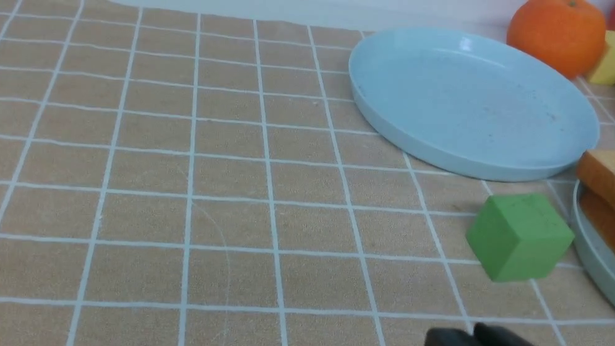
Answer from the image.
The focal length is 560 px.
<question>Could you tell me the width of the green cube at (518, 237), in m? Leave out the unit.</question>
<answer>0.047</answer>
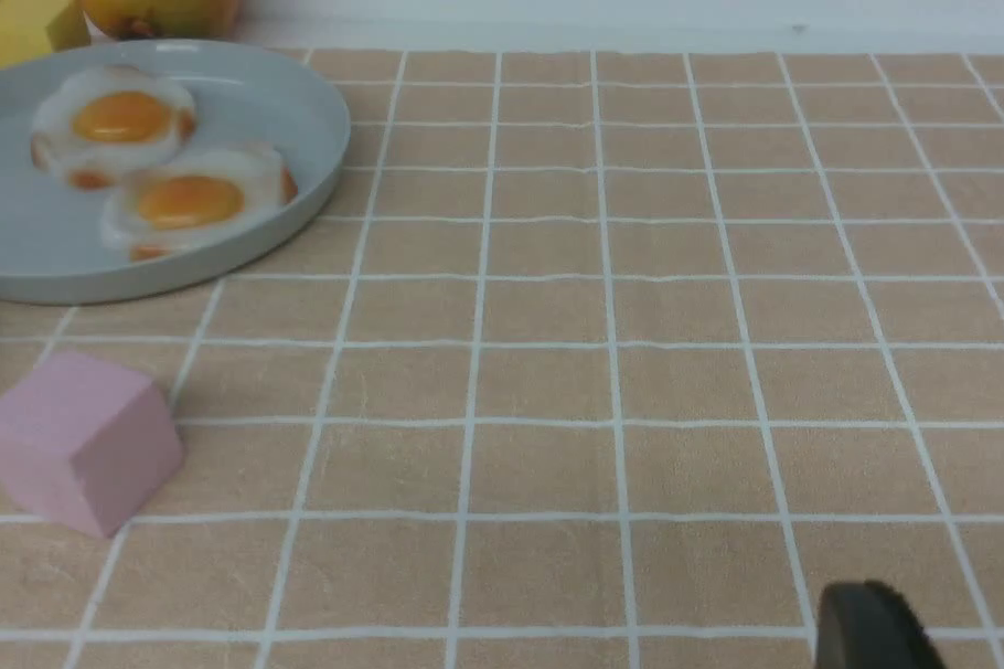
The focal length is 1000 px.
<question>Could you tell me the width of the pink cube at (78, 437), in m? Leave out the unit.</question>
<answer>0.053</answer>
